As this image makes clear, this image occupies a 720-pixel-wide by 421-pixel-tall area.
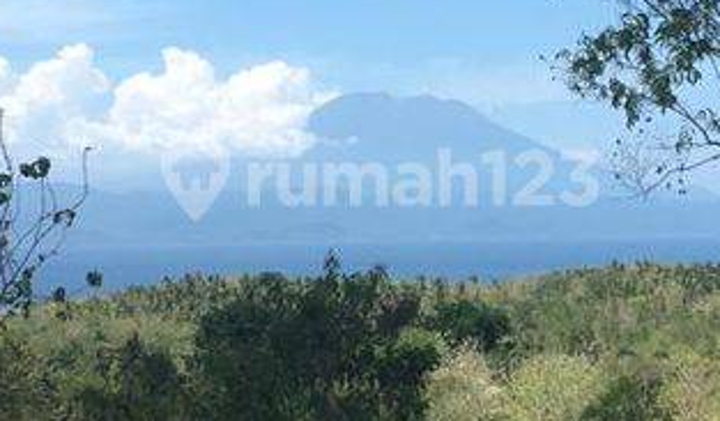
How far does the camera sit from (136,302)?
36.2m

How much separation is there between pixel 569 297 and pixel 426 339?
21818 mm

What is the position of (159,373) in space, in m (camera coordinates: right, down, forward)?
(-1.52, 1.24, 12.29)

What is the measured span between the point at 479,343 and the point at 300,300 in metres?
15.9

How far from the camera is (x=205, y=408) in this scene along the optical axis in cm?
963

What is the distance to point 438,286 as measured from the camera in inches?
1384

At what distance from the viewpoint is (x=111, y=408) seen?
11.0m

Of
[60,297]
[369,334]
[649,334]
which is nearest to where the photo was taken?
[369,334]

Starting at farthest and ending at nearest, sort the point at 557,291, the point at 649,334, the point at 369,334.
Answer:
the point at 557,291 > the point at 649,334 > the point at 369,334

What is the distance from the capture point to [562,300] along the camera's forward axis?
3584cm

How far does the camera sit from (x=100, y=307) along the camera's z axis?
3537cm

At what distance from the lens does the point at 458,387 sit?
19.7m

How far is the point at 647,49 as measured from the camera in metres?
9.49

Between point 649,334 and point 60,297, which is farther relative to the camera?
point 649,334

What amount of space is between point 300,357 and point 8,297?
5.53 meters

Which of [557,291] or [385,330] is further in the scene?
[557,291]

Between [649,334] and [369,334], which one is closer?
[369,334]

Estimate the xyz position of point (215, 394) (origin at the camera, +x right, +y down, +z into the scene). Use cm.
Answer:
(-88, 111, 976)

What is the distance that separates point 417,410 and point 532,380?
27.7 feet

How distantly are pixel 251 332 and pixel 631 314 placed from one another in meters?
22.6

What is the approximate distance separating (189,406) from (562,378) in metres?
10.5

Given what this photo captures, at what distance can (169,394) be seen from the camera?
10.8 metres

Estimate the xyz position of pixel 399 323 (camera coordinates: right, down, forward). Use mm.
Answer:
(285, 818, 11673)
